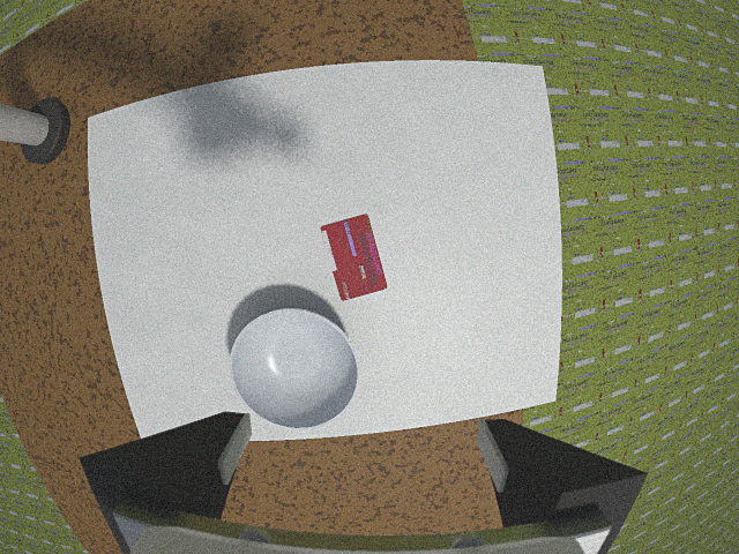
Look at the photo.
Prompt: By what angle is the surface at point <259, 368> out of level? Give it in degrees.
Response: About 41°

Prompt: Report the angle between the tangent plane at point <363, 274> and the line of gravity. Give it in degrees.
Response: About 90°

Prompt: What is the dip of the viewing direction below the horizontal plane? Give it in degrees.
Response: About 80°

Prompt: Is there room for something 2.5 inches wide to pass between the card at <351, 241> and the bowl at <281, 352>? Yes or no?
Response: No

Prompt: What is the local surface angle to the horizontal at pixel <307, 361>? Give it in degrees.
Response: About 0°

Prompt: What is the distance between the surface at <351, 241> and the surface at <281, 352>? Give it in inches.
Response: About 5.9 inches

